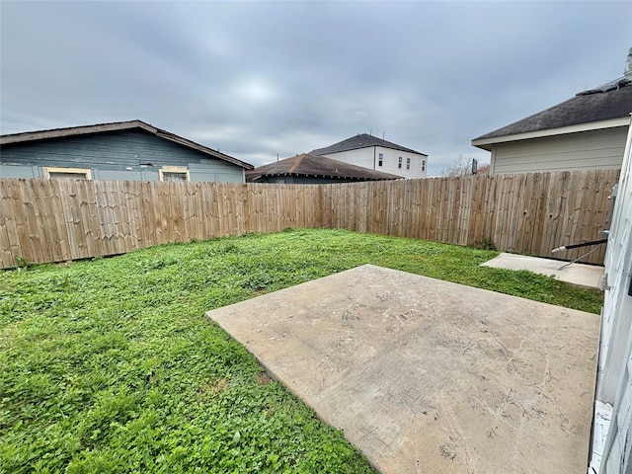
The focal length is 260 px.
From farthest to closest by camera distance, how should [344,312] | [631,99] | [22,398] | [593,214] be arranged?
1. [631,99]
2. [593,214]
3. [344,312]
4. [22,398]

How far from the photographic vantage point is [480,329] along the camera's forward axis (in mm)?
2203

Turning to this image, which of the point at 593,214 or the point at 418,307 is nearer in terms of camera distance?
the point at 418,307

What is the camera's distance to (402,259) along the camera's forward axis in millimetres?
4781

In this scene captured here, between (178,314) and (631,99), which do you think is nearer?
(178,314)

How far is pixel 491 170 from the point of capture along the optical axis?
715cm

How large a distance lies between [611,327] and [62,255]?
7498 millimetres

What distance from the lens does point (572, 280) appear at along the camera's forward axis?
3488 millimetres

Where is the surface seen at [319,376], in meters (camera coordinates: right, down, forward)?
(0.02, 0.91, 1.66)

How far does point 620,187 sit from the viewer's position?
3.27 m

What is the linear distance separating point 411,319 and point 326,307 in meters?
0.83

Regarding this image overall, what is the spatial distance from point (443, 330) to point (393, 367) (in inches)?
29.1

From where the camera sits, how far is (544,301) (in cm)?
287

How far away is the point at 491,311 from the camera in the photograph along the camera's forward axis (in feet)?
8.28

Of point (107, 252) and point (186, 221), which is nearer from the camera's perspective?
point (107, 252)

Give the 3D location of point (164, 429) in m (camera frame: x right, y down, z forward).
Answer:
(-0.77, 0.98, 1.31)

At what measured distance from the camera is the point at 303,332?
7.22 ft

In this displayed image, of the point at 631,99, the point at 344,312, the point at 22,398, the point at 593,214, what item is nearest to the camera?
the point at 22,398

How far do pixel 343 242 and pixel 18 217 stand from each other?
6.29m

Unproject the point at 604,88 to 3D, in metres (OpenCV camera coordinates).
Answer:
(7.04, -3.62, 6.24)

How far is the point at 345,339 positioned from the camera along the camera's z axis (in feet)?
6.82

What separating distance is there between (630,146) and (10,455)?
206 inches

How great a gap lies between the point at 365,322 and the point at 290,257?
8.83 feet
